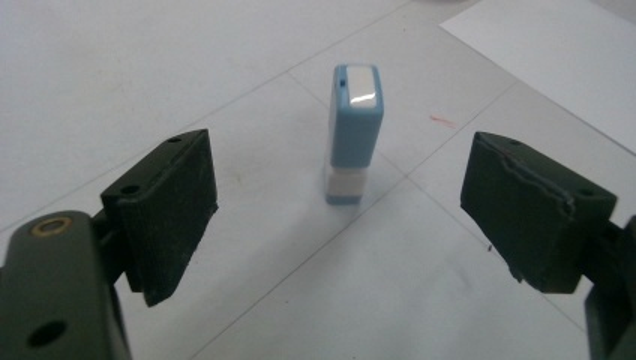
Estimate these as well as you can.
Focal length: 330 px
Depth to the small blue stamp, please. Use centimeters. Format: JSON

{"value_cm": 10.2}

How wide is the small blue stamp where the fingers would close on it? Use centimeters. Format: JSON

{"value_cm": 1.5}

